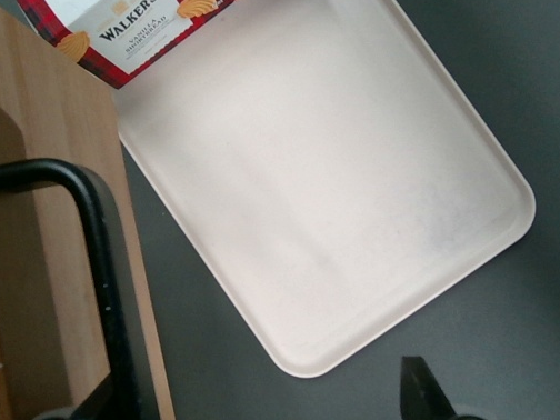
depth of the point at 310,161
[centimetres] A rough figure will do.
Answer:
38
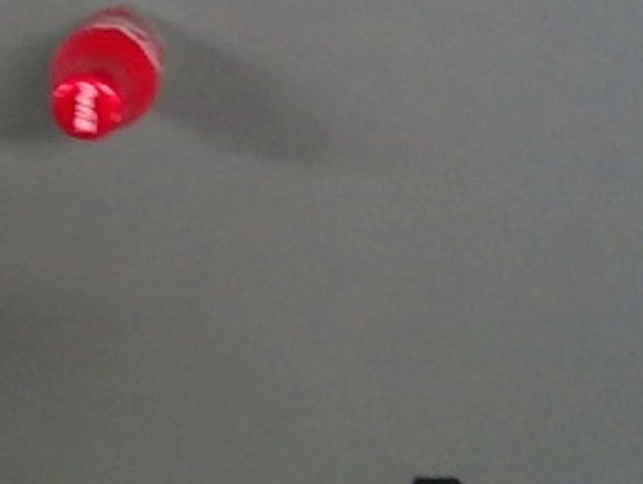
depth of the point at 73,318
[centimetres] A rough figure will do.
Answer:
60
